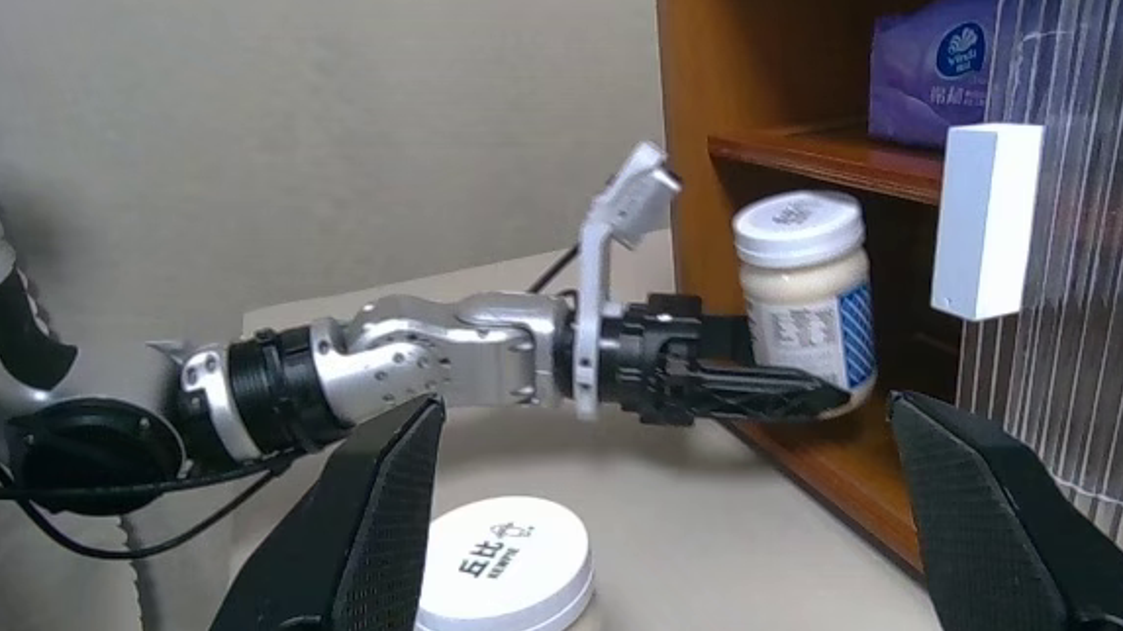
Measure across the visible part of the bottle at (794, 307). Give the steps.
Real size ≈ 5.4 cm
Edge pixels: (747, 314), (869, 296)
Apparent size = √((869 - 747)² + (314 - 296)²) = 123 px
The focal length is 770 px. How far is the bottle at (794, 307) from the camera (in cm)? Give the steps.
Depth = focal length · real size / apparent size = 770 · 5.4 / 123 = 33.8 cm
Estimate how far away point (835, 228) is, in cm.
32.7
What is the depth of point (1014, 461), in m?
0.085
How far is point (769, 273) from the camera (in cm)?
33.8
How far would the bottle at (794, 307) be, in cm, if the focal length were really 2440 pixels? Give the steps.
Depth = focal length · real size / apparent size = 2440 · 5.4 / 123 = 107.1 cm
